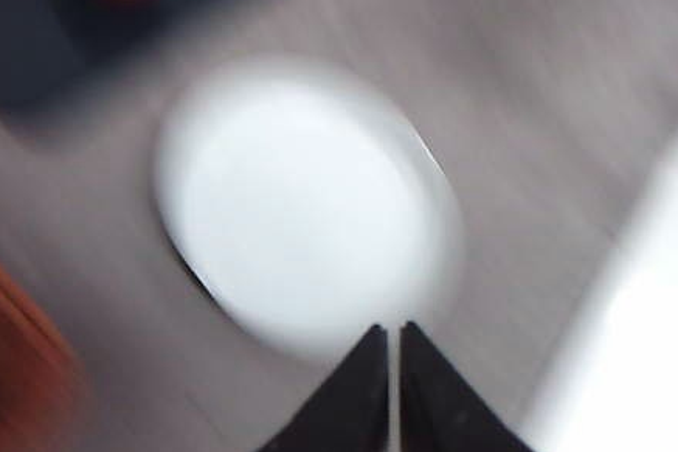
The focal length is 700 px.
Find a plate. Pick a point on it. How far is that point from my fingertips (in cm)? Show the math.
Where the fingertips would meet: at (400, 344), depth ≈ 12.3 cm
Plate: at (307, 205), depth ≈ 47.5 cm
Forward = object depth - fingertip depth = 47.5 - 12.3 = 35.2 cm
Right of the fingertips ≈ -6.0 cm
Down from the fingertips ≈ -0.9 cm
Total distance = sqrt(forward^2 + right^2 + down^2) = sqrt(35.2^2 + (-6.0)^2 + (-0.9)^2) = 35.7 cm
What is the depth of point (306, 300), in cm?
44.0
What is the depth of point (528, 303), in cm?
48.6
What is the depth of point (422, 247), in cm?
48.1
